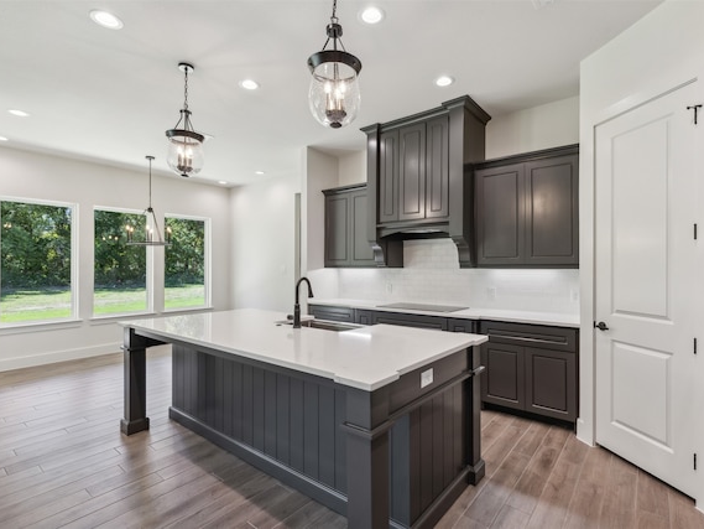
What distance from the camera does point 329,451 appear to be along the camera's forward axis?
2.07 metres

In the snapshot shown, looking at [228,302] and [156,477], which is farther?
[228,302]

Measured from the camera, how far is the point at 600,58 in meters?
2.64

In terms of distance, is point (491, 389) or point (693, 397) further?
point (491, 389)

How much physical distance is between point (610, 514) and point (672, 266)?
4.74 ft

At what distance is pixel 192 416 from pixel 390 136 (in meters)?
3.41

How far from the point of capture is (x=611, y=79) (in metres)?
2.55

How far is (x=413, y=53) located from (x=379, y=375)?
2447 millimetres

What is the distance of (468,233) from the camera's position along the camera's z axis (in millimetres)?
3691

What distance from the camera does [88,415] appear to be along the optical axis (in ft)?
11.3

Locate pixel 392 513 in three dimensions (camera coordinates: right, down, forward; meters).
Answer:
(0.20, 1.21, 1.79)

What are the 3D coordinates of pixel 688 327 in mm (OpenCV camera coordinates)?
(1943, 363, 2073)

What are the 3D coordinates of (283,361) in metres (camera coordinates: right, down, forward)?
(-0.31, 0.45, 1.72)

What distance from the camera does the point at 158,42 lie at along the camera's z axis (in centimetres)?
264

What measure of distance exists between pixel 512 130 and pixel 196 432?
413 centimetres

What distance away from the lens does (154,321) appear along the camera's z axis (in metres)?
2.98

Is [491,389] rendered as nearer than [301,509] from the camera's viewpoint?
No

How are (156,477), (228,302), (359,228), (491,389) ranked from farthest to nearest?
1. (228,302)
2. (359,228)
3. (491,389)
4. (156,477)

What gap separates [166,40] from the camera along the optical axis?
261cm

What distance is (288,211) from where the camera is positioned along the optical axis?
6339mm

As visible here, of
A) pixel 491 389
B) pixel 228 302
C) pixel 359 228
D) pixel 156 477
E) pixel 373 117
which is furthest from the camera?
pixel 228 302

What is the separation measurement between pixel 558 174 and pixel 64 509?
4193mm

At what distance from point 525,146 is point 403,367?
10.3ft
